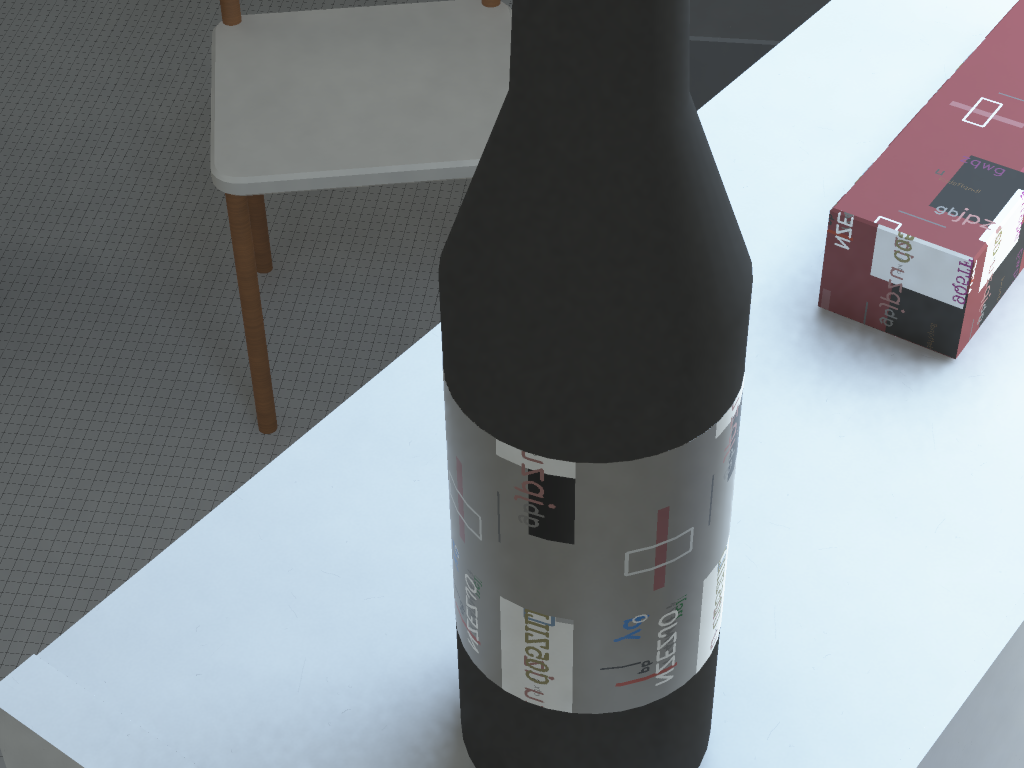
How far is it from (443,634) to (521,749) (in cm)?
6.0

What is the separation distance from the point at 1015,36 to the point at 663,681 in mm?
301

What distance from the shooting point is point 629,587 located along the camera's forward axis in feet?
1.226

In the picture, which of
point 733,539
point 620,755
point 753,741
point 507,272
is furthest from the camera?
point 733,539

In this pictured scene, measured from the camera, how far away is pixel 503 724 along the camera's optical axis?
1.356 feet

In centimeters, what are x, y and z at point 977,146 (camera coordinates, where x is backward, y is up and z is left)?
(-55.9, 7.1, -13.9)

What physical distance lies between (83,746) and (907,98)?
0.363m

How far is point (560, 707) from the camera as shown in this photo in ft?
1.310

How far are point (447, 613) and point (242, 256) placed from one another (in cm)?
208.4

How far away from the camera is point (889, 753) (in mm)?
440

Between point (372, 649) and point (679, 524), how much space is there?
0.125 metres

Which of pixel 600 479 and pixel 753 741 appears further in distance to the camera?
pixel 753 741

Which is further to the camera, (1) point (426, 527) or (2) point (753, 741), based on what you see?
(1) point (426, 527)

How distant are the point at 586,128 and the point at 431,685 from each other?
0.609 feet

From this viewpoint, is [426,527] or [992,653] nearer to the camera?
[992,653]

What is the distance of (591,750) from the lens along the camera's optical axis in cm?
40.8

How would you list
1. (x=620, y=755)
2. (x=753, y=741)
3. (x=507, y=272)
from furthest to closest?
(x=753, y=741) → (x=620, y=755) → (x=507, y=272)

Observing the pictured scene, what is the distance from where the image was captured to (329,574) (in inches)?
19.06

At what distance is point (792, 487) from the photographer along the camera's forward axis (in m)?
0.506

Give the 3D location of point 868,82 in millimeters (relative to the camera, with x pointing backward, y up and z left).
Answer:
(-653, 106, -125)

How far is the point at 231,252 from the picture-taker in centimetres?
306.0

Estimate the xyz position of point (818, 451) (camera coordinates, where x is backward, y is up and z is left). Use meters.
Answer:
(-0.516, -0.019, -0.085)

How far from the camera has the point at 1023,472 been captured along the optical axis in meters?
0.509
